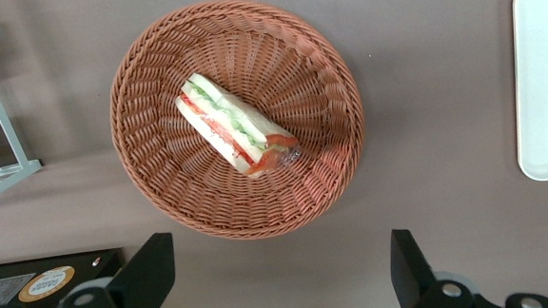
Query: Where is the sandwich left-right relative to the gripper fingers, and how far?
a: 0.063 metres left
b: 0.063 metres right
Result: a
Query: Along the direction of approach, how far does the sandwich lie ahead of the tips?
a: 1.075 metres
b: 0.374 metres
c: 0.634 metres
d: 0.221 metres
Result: d
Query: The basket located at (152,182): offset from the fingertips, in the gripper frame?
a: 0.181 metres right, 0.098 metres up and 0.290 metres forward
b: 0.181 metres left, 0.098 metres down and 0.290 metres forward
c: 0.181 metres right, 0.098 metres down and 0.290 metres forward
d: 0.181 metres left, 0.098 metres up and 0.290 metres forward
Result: b
